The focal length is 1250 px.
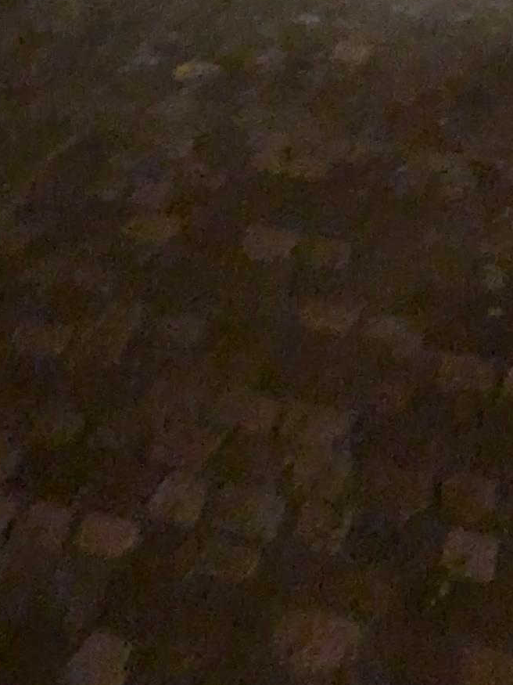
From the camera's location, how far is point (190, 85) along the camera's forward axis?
2829mm

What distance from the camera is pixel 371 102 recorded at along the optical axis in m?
2.79

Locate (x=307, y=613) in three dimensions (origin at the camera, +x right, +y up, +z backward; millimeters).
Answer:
(62, -334, -1597)

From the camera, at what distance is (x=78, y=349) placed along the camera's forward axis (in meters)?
2.01

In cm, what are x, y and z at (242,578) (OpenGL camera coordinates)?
(-2, -30, -164)

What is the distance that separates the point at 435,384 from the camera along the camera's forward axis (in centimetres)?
199

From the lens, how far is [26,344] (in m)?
2.02

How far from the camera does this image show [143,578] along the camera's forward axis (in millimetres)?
1633

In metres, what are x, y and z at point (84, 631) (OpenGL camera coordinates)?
(-0.21, -0.35, -1.56)

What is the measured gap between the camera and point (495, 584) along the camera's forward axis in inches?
65.0

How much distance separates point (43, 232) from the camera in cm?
230

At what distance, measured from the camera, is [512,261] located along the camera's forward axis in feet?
7.51

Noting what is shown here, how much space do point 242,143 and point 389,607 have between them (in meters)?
1.26
